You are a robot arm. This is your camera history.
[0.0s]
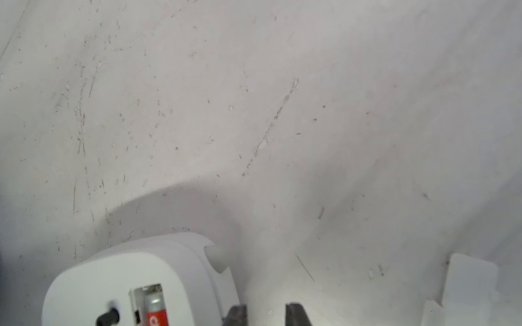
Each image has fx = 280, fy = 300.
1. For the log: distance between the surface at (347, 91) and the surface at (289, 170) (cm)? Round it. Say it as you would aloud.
Five centimetres
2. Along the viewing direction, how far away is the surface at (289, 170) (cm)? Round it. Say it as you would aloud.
Fourteen centimetres
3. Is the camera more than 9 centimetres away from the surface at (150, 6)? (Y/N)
Y
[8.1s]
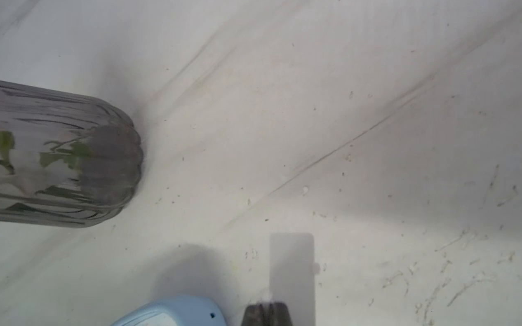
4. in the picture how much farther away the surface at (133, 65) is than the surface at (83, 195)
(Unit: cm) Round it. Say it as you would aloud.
Six centimetres
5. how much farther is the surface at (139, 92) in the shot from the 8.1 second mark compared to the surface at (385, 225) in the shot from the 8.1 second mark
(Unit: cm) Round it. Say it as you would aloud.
Ten centimetres
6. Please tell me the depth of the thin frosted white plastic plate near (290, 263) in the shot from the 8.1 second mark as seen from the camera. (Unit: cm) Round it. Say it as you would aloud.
Eighteen centimetres
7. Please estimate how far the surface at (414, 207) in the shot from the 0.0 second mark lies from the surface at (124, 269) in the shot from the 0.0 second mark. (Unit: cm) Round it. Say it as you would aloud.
Thirteen centimetres
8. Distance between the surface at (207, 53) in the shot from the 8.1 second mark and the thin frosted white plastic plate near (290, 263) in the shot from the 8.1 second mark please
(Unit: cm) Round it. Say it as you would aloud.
Seventeen centimetres
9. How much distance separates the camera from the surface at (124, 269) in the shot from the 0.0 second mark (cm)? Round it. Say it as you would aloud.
Twelve centimetres
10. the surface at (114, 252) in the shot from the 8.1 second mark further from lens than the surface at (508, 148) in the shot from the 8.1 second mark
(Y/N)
Y
